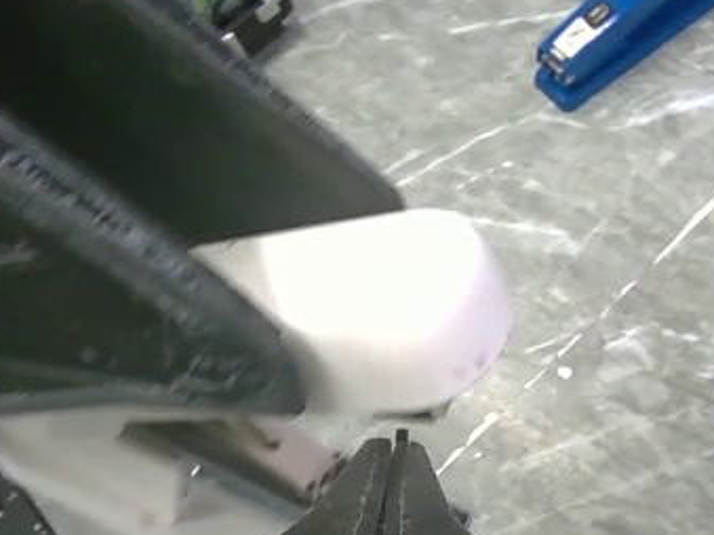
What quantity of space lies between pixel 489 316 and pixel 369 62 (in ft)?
1.43

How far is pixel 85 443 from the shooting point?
0.493 feet

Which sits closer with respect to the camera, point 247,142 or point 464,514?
point 247,142

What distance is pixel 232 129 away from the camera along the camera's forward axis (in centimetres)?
12.8

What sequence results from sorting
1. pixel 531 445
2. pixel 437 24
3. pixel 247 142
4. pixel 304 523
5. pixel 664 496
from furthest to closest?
pixel 437 24 → pixel 531 445 → pixel 664 496 → pixel 247 142 → pixel 304 523

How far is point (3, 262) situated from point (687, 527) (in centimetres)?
34.8

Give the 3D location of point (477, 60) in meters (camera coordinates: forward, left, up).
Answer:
(0.509, -0.073, 0.124)

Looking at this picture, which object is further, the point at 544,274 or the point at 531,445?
the point at 544,274

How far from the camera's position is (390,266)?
0.356 ft

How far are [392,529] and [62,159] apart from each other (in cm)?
6.1

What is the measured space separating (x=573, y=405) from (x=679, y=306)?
0.247 feet

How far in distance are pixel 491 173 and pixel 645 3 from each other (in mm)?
121

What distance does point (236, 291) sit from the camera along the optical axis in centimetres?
10.8

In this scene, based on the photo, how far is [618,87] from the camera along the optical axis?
1.565 feet

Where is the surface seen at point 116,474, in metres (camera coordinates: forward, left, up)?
(0.153, 0.044, -0.038)

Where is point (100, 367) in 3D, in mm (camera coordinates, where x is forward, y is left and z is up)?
(119, 36, -14)

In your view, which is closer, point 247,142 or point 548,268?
point 247,142

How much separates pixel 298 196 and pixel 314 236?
0.02m

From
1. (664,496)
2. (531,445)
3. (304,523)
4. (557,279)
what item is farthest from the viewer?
(557,279)

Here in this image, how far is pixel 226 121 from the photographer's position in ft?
0.42

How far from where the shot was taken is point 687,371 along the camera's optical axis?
1.309 feet

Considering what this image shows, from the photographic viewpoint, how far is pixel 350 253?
11.1 cm

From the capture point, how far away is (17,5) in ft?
0.43
